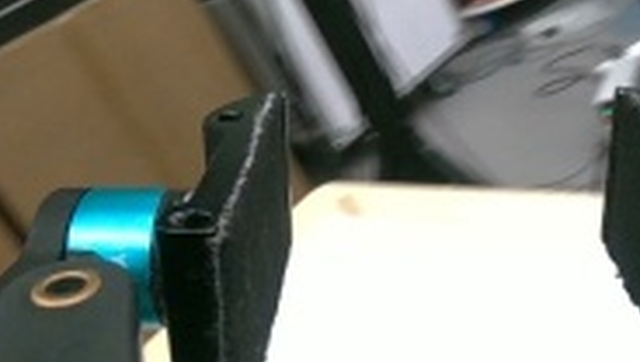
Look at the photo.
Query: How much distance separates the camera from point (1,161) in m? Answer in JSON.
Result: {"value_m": 1.92}
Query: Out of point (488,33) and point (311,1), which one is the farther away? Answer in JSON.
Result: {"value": "point (488,33)"}
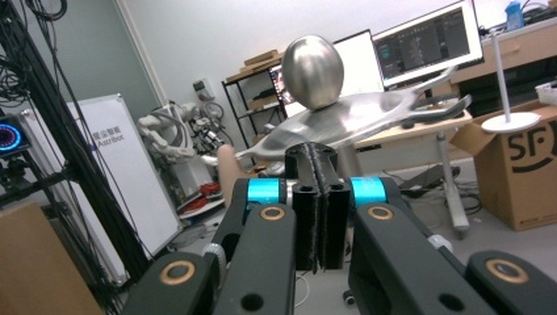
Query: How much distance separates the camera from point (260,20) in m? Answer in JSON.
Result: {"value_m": 2.80}
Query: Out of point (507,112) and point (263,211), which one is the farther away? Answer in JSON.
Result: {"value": "point (507,112)"}
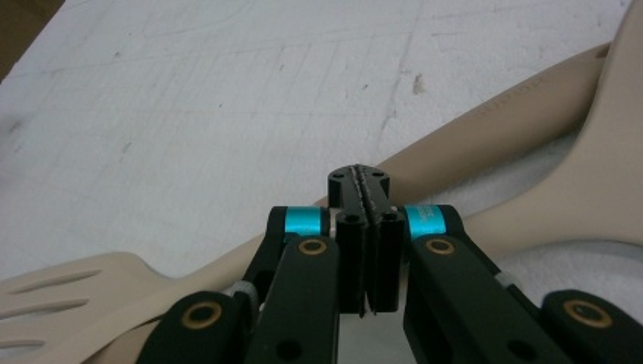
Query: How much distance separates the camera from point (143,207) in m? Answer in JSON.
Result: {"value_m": 0.19}
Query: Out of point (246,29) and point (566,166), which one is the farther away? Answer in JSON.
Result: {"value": "point (246,29)"}
